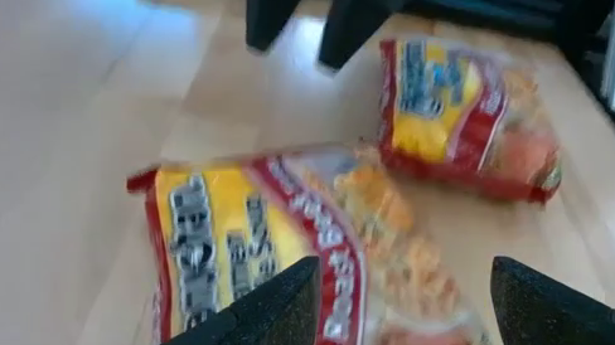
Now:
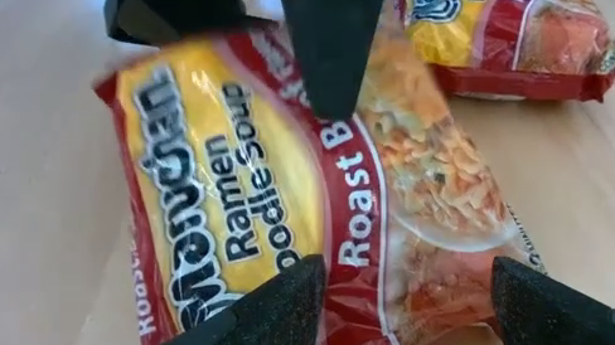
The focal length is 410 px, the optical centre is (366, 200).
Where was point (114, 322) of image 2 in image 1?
out of view
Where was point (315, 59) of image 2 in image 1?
moved
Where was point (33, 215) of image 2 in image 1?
out of view
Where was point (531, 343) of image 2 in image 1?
on the gripper
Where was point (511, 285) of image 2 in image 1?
on the gripper
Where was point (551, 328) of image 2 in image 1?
on the gripper
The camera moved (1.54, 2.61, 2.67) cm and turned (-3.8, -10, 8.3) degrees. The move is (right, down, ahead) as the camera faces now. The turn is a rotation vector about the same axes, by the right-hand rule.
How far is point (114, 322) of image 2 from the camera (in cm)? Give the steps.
In image 1: out of view, so can't triangulate
Depth ≈ 12.3 cm
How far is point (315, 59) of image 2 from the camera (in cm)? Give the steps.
In image 1: it moved, so can't triangulate
Depth ≈ 10.4 cm
